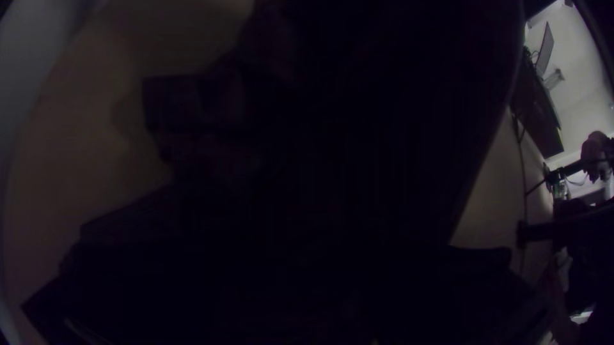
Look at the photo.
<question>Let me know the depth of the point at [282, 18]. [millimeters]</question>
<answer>about 190 mm</answer>
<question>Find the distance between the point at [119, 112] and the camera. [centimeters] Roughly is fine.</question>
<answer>about 14 cm</answer>
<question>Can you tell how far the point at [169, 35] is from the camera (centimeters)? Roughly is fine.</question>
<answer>about 17 cm</answer>
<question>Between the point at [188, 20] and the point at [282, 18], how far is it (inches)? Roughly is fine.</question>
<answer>about 4 in</answer>
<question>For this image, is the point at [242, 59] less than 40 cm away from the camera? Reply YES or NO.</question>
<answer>YES</answer>
